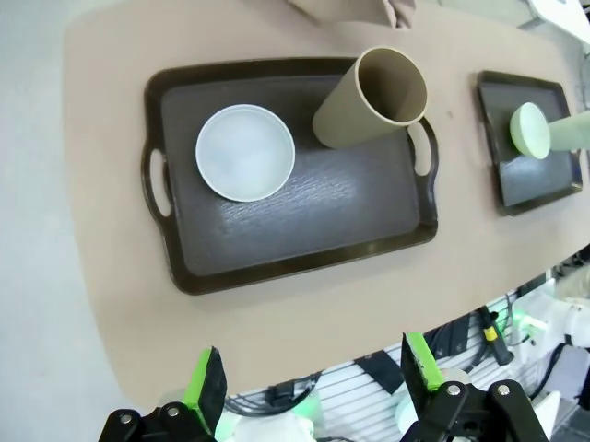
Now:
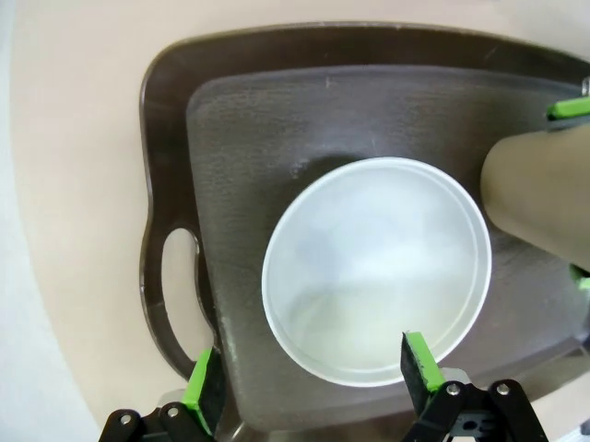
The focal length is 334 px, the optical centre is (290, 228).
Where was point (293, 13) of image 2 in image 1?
[207, 59]
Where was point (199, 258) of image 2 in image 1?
[165, 164]
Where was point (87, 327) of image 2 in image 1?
[101, 208]
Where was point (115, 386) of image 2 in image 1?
[111, 248]
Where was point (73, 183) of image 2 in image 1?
[106, 132]
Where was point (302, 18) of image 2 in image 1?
[211, 62]
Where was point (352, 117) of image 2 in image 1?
[233, 102]
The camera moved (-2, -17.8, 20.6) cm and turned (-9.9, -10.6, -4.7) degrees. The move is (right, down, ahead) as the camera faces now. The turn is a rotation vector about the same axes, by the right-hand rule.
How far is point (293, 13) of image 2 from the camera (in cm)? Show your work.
In image 1: (207, 59)
Lens distortion: too large to triangulate
Depth by eye ≈ 16.9 cm
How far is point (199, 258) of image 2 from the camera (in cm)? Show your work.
In image 1: (165, 164)
Lens distortion: too large to triangulate
Depth by eye ≈ 19.8 cm
